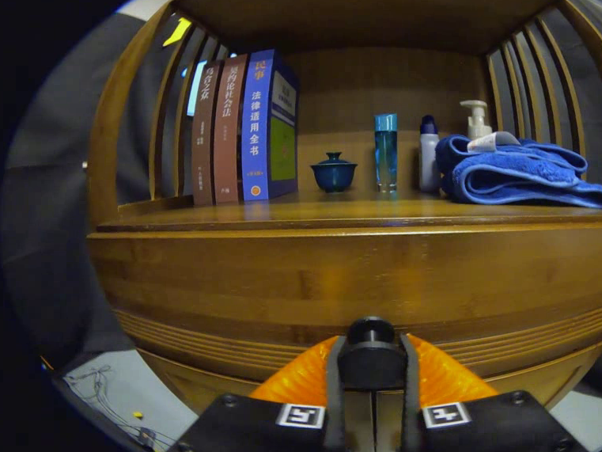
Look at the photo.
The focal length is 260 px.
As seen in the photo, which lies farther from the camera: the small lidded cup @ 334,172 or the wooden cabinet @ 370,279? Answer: The small lidded cup is more distant.
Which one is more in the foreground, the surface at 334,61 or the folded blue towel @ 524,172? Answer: The folded blue towel @ 524,172, by the look of it.
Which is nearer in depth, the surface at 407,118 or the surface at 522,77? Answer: The surface at 522,77 is nearer.
